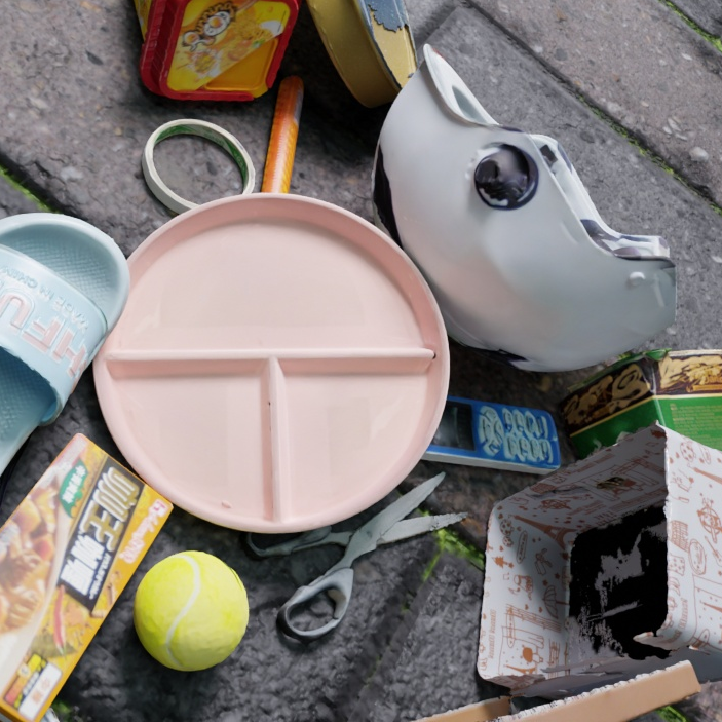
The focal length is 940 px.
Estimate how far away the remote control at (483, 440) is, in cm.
69.2
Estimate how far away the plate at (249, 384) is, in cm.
61.6
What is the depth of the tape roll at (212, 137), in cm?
71.3
